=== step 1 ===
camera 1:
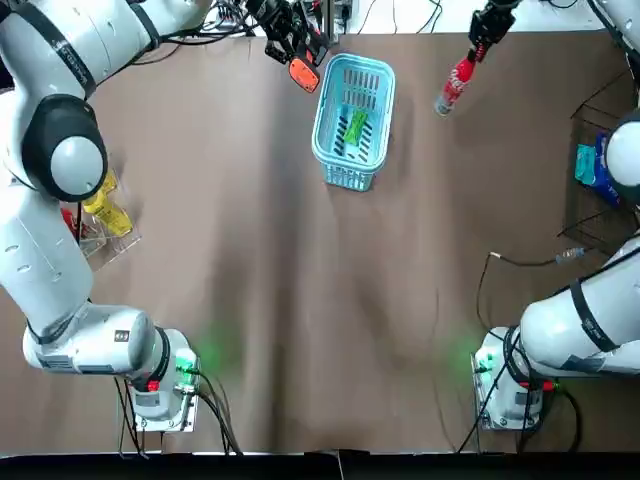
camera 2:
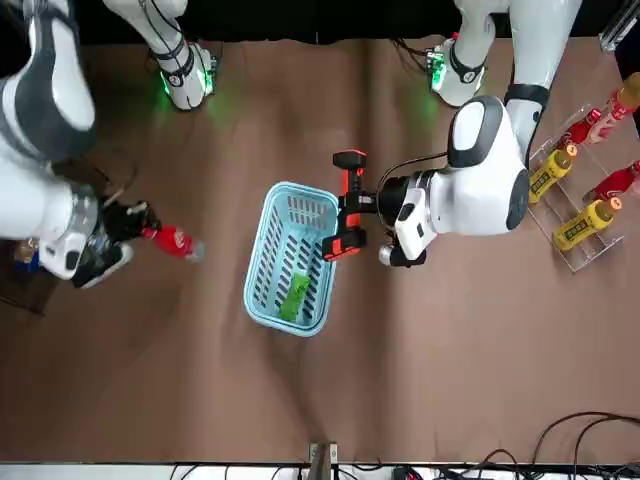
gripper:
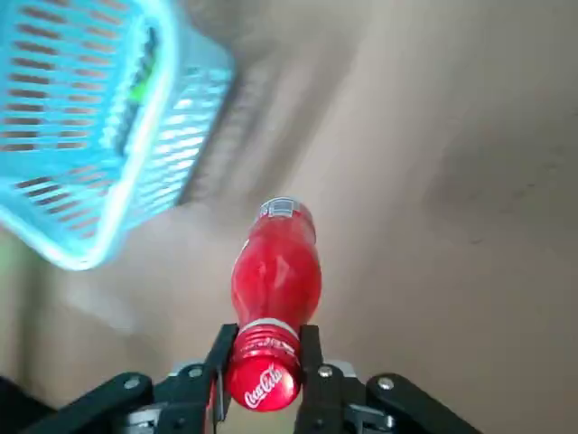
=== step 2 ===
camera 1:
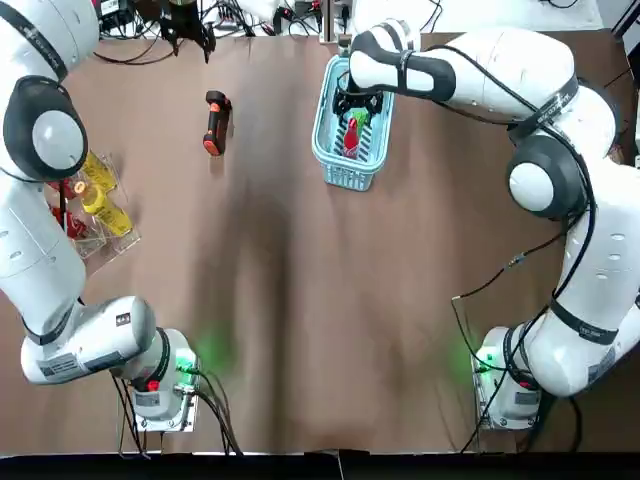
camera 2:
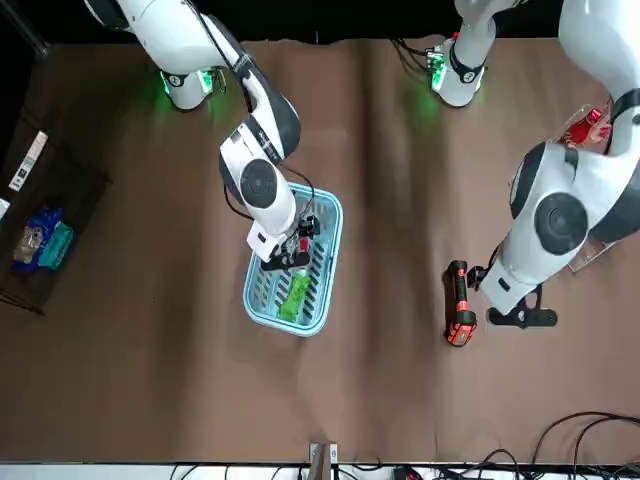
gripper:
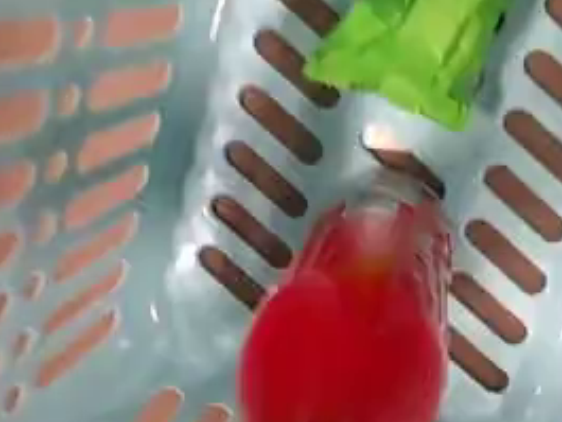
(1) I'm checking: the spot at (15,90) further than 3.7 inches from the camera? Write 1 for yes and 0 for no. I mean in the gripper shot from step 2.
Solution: 1
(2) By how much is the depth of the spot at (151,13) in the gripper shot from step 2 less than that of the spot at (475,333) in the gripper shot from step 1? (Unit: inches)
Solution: 8.2 inches
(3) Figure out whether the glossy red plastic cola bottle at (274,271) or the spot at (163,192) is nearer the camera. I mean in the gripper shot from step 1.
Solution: The glossy red plastic cola bottle at (274,271)
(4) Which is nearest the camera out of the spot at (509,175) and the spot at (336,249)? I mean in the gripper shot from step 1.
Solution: The spot at (509,175)
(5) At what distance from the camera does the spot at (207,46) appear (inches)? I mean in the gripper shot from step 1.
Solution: Roughly 15.3 inches
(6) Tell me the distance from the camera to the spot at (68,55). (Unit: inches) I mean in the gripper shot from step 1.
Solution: Roughly 17.2 inches
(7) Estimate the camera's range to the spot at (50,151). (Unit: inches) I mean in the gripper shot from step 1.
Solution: Roughly 19.6 inches
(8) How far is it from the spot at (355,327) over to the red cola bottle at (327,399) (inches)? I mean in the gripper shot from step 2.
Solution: Roughly 0.9 inches
